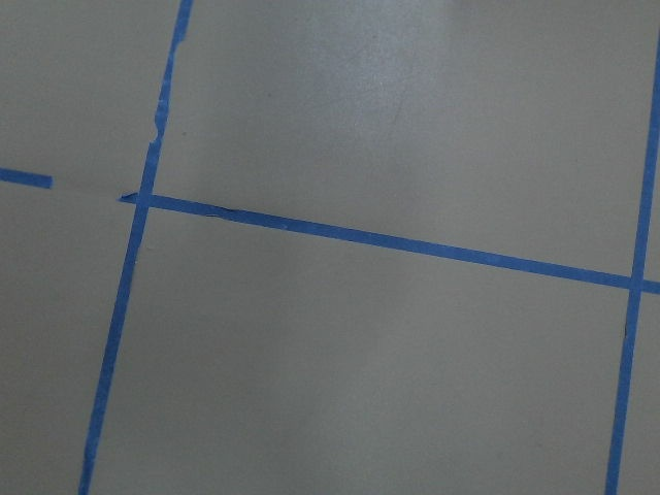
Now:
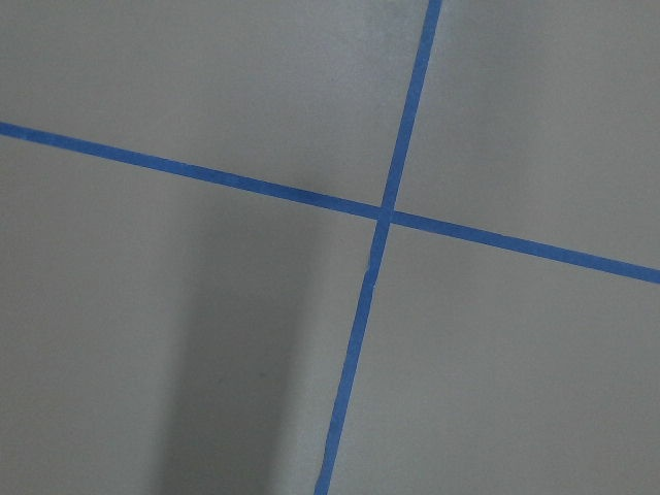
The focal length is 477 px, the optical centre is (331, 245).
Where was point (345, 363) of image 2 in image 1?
[613, 427]
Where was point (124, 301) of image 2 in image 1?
[398, 384]
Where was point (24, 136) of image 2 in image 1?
[283, 226]
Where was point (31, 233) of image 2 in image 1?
[299, 322]
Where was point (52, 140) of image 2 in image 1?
[313, 229]
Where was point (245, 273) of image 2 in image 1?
[513, 348]
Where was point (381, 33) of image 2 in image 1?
[614, 116]
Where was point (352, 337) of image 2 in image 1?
[617, 402]
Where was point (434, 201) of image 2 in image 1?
out of view
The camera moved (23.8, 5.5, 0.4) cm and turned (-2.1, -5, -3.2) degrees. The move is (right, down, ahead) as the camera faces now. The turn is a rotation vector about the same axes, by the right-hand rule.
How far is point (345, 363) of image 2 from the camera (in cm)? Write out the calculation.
Same point in image 1: (613, 427)
Lens distortion: small
With the camera's turn undone = (613, 427) rotated by (2.1, 5, 3.2) degrees = (657, 434)
Shift in x = 657 − 345 = 312 px
Pixels from centre = 657 − 331 = 326 px
Depth = (focal length × move right − pixels from centre × move ahead) ÷ shift = (477 × 23.8 − 326 × 0.4) ÷ 312 = (11352.6 − 130.4) ÷ 312 = 11222.2 ÷ 312 = 36.0 cm
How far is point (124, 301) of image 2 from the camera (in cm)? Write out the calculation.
Same point in image 1: (398, 384)
Lens distortion: small
With the camera's turn undone = (398, 384) rotated by (2.1, 5, 3.2) degrees = (433, 372)
Shift in x = 433 − 124 = 309 px
Pixels from centre = 433 − 331 = 102 px
Depth = (focal length × move right − pixels from centre × move ahead) ÷ shift = (477 × 23.8 − 102 × 0.4) ÷ 309 = (11352.6 − 40.8) ÷ 309 = 11311.8 ÷ 309 = 36.6 cm
